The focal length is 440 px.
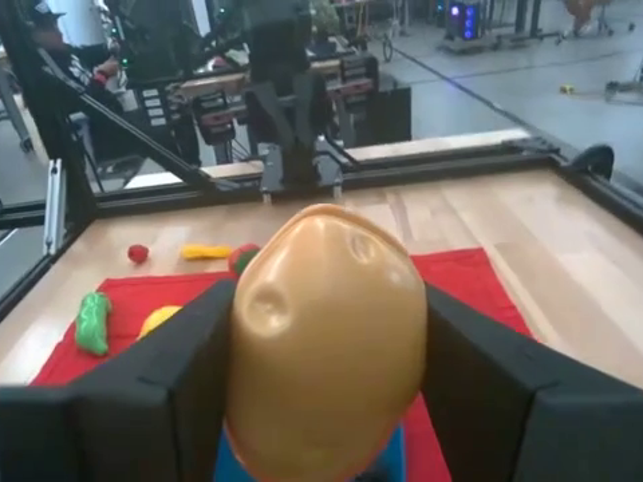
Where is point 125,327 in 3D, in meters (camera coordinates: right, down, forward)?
(-0.204, 0.090, 0.433)

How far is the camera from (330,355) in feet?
0.272

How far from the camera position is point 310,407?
84 millimetres

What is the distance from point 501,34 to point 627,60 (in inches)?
50.09

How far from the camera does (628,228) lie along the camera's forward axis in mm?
513

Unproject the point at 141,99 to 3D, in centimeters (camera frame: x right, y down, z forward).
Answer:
(-82.8, -64.9, 191.9)

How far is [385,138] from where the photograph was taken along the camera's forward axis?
2.476m

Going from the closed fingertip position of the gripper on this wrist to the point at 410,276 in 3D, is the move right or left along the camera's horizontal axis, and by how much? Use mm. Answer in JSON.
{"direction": "right", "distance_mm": 19}

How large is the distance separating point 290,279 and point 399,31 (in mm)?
5546

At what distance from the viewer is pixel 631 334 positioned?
375 mm

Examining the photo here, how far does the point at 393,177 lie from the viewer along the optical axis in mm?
677

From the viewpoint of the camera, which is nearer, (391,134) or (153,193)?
(153,193)

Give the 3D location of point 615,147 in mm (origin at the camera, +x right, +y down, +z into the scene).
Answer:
(1872, -597, 2969)

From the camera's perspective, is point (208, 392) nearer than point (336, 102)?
Yes

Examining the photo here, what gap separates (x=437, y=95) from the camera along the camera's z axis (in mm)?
4064

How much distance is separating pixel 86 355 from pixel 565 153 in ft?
2.231

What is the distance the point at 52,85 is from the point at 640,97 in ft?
14.234

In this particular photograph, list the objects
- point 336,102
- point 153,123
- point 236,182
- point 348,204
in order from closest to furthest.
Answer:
point 336,102
point 348,204
point 236,182
point 153,123

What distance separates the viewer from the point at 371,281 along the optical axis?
88 mm

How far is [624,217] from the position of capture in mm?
525

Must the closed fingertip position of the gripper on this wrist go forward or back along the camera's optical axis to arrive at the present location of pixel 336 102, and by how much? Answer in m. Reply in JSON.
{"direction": "forward", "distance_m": 0.329}

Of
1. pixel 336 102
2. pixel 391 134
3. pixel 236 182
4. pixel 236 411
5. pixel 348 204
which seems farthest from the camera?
pixel 391 134

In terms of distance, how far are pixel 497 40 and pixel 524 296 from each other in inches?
210.96

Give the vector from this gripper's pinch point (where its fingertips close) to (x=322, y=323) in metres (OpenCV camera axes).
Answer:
(0.001, -0.003, -0.026)

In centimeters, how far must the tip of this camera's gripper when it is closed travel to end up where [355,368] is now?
2.7

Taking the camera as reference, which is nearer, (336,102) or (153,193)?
(336,102)

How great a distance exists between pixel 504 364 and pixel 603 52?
18.478 feet
